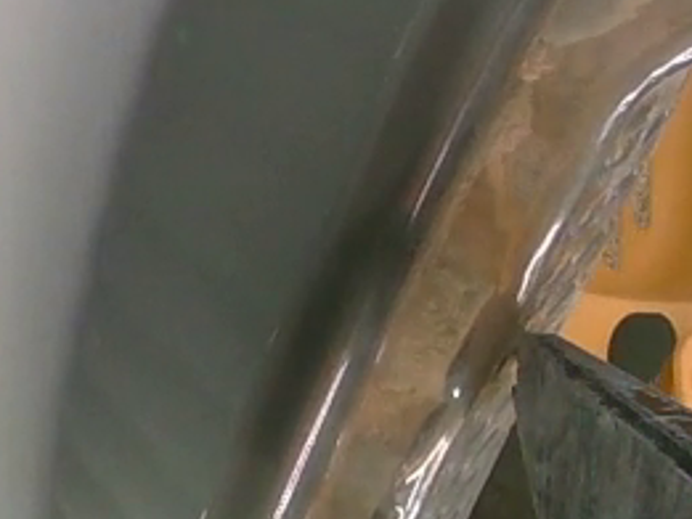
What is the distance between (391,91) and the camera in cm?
12.0

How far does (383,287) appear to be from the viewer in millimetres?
128

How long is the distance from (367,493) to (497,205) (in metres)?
0.045

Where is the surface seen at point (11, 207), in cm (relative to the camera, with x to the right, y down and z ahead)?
(-5.3, -0.8, 15.9)

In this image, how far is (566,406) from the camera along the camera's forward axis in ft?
0.430

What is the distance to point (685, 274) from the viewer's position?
23.5cm

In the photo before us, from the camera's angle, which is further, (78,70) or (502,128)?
(78,70)

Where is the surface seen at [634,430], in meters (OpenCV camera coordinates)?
(0.029, 0.017, 0.109)

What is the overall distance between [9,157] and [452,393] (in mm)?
74

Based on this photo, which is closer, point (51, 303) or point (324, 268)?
point (324, 268)

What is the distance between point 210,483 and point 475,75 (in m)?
0.078

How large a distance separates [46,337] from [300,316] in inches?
2.90

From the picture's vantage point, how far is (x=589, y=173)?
0.424ft

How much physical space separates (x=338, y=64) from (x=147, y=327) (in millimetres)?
61

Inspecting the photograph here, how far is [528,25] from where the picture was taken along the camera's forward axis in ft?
0.385

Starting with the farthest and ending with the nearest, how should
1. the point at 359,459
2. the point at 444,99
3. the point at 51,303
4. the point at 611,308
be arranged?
1. the point at 611,308
2. the point at 51,303
3. the point at 359,459
4. the point at 444,99

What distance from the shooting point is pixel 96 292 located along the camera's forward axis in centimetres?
18.3

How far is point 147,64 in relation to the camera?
0.166 m

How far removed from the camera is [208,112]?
0.505ft

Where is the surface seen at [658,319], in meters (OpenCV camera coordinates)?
(0.064, 0.012, 0.224)

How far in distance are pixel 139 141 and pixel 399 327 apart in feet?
0.202

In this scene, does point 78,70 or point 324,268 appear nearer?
point 324,268

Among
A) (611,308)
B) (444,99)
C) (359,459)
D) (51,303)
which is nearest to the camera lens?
(444,99)
